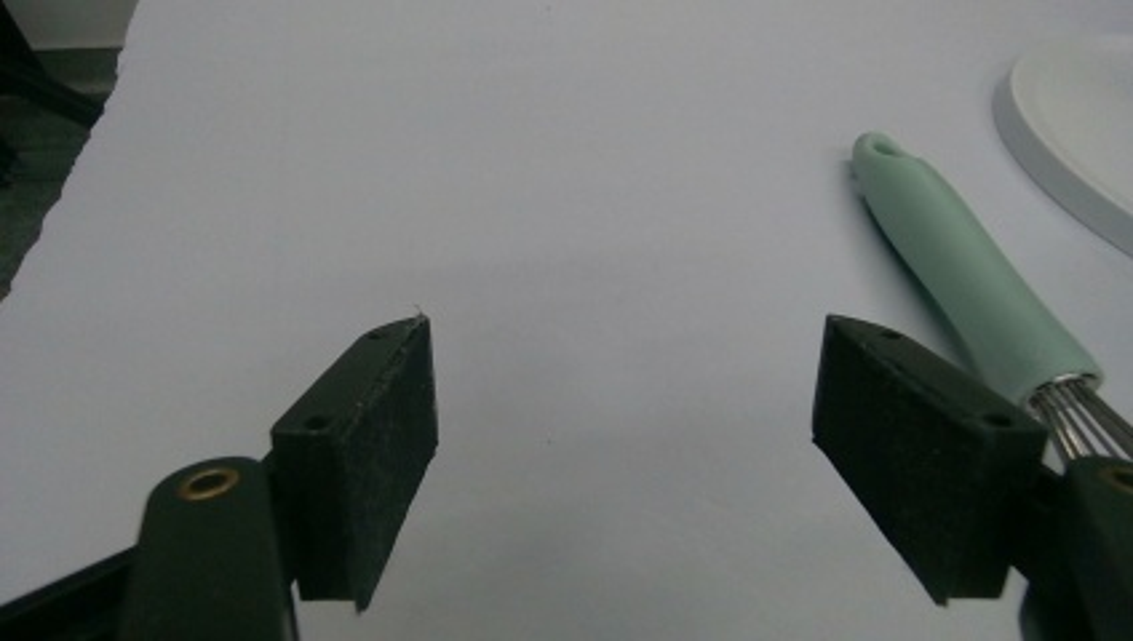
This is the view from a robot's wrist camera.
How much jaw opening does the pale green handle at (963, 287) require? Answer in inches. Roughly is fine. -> 1 in.
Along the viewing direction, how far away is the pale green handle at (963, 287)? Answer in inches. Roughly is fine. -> 7 in.
